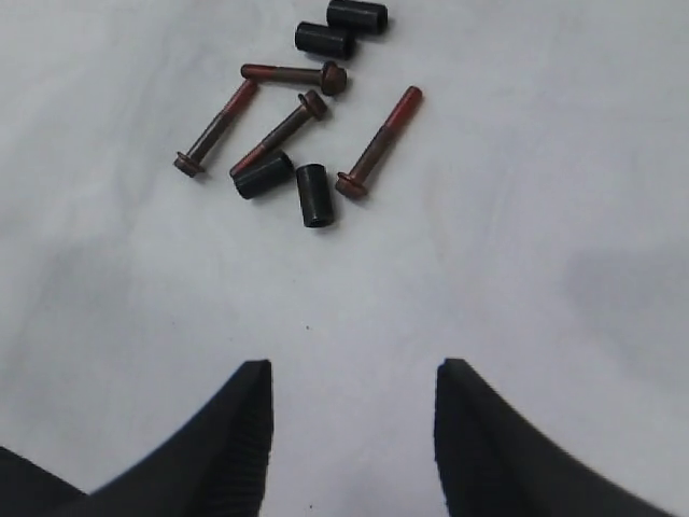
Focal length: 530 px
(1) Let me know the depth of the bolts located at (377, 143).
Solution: 299 millimetres.
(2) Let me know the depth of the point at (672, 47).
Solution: 263 millimetres.
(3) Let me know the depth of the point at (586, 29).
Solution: 280 millimetres.
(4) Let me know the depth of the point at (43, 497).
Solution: 337 millimetres.
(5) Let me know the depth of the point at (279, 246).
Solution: 316 millimetres.
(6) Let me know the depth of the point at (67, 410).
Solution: 346 millimetres.
